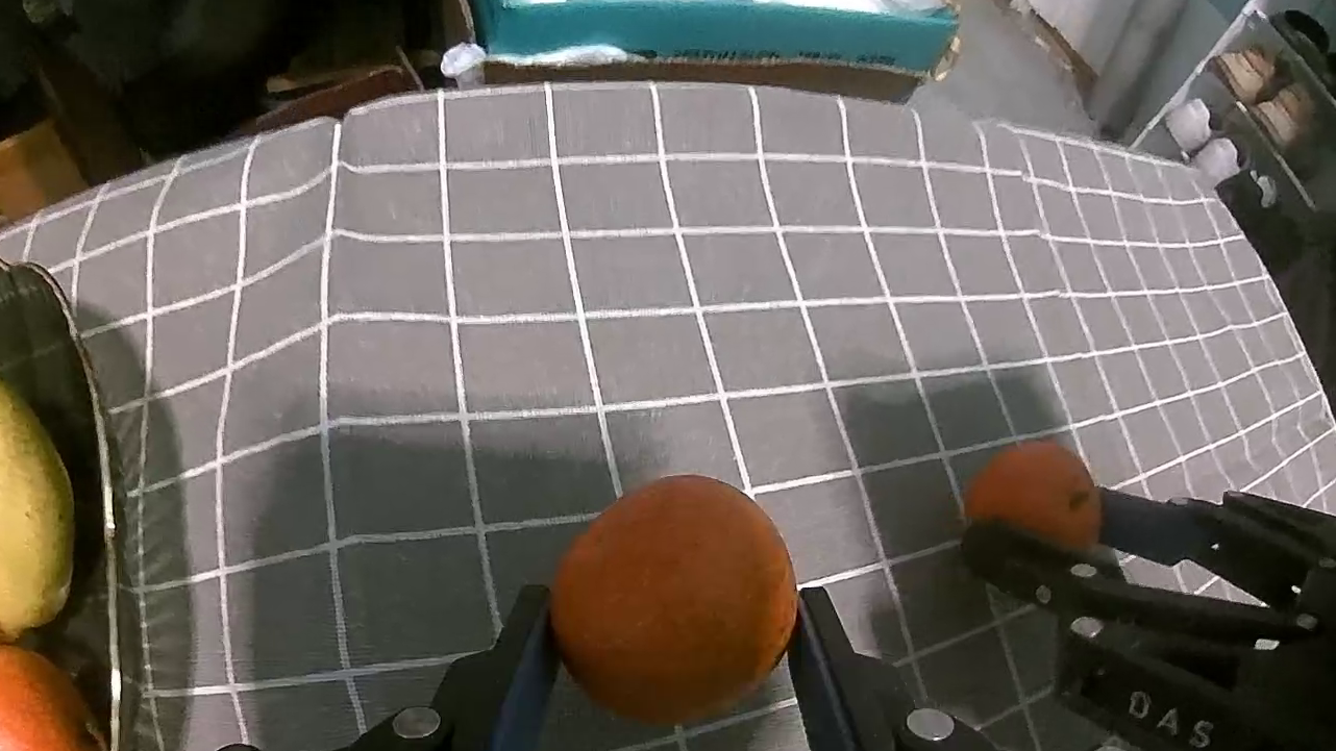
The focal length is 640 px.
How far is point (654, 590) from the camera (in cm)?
9.6
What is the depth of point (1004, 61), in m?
1.125
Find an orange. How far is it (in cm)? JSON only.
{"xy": [675, 600], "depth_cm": 9.5}
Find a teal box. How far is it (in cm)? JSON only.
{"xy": [659, 27], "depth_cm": 33.2}
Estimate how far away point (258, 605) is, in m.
0.140
